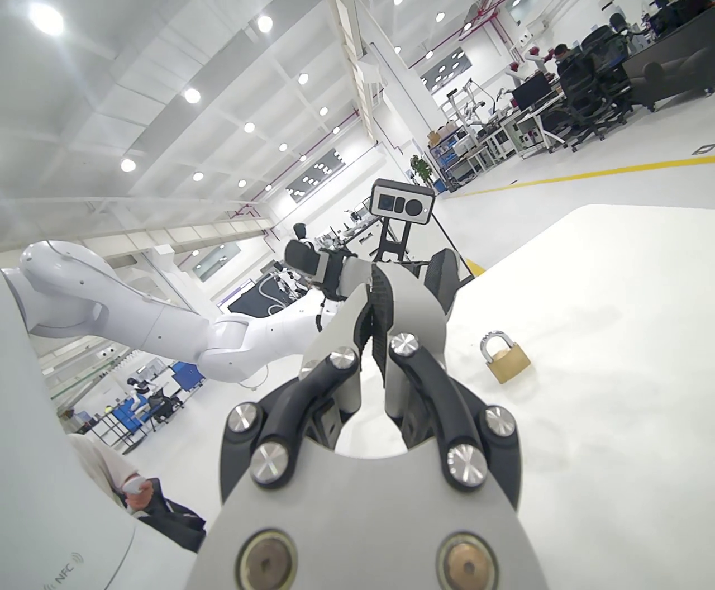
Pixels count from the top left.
[INFO] distance from camera to the spot at (473, 355): 39.6 cm.
[INFO] distance from camera to the brass padlock near (505, 358): 31.3 cm.
[INFO] distance from camera to the table near (620, 313): 28.5 cm.
[INFO] distance from camera to the spot at (103, 129): 274.2 cm.
